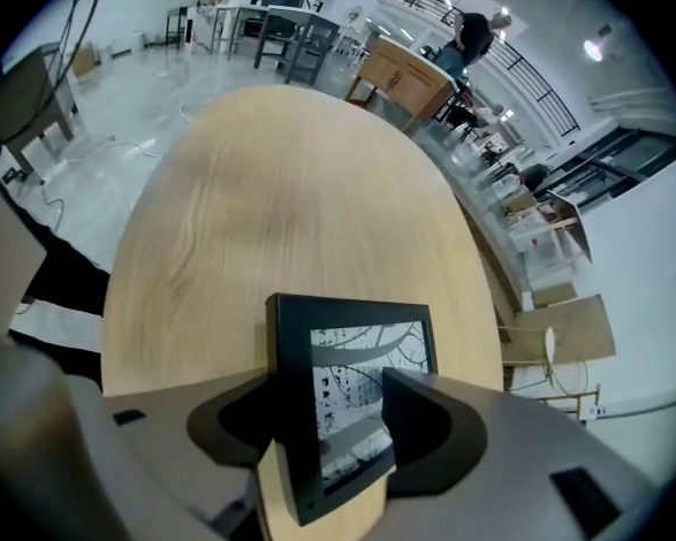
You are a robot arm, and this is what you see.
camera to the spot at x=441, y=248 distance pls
0.252 m.
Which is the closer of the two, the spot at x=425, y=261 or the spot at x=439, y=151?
The spot at x=425, y=261.
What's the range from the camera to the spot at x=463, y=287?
0.247 m.
